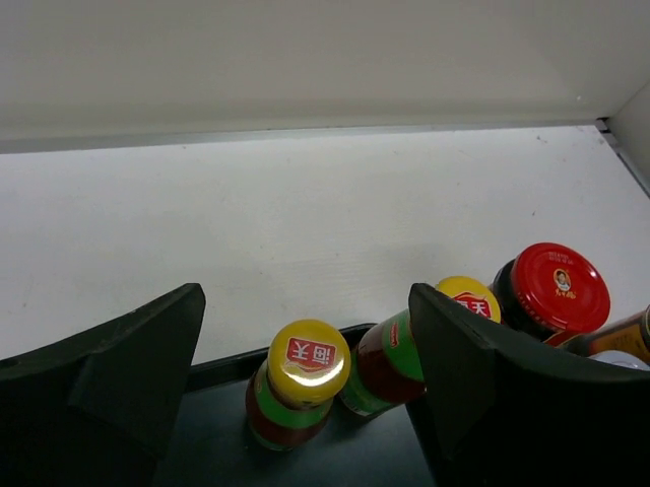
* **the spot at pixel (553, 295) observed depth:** 25 centimeters
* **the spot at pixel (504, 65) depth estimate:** 47 centimeters
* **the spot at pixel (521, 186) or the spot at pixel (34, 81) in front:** the spot at pixel (34, 81)
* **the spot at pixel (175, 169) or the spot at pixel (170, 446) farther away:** the spot at pixel (175, 169)
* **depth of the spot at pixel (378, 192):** 45 centimeters
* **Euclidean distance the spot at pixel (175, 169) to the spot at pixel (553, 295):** 37 centimeters
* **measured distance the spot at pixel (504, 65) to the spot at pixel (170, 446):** 53 centimeters
